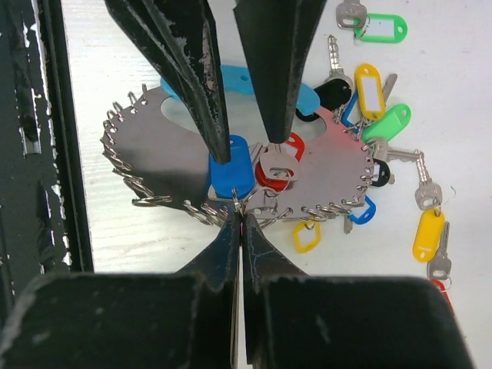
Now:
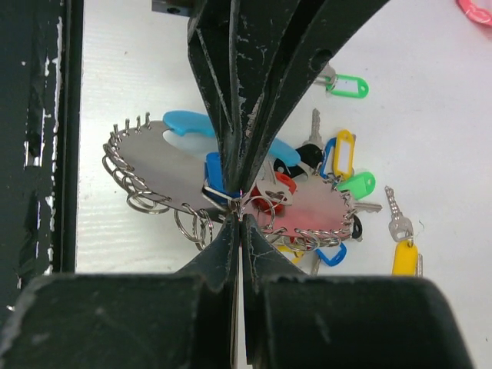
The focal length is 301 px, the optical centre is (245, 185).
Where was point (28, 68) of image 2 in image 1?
[6, 40]
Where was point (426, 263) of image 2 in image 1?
[453, 231]
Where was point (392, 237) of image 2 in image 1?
[418, 205]
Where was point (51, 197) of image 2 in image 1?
[56, 185]
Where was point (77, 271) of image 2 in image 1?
[93, 257]
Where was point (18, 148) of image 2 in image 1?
[15, 136]
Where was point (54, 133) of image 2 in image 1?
[49, 115]
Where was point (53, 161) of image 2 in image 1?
[52, 147]
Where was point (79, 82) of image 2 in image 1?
[65, 52]
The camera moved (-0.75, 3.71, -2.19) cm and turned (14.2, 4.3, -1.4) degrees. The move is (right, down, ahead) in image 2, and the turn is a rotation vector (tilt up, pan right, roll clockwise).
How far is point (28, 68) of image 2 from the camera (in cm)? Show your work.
Same point in image 1: (6, 40)
Lens distortion: small
Without the rotation = (6, 40) rotated by (-14.2, -4.3, 1.4) degrees = (-7, 112)
Parallax in y = 112 - 68 = 44 px
Pixels from centre = 112 - 185 = -73 px
Depth = (focal length × move down - pixels from centre × move ahead) / parallax = (301 × 3.71 - (-73) × (-2.19)) / 44 = (1116.71 - 159.87) / 44 = 956.84 / 44 = 21.7 cm
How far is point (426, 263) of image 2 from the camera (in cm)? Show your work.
Same point in image 1: (453, 231)
Lens distortion: small
Without the rotation = (453, 231) rotated by (-14.2, -4.3, 1.4) degrees = (433, 313)
Parallax in y = 313 - 263 = 50 px
Pixels from centre = 313 - 185 = 128 px
Depth = (focal length × move down - pixels from centre × move ahead) / parallax = (301 × 3.71 - 128 × (-2.19)) / 50 = (1116.71 - (-280.32)) / 50 = 1397.03 / 50 = 27.9 cm
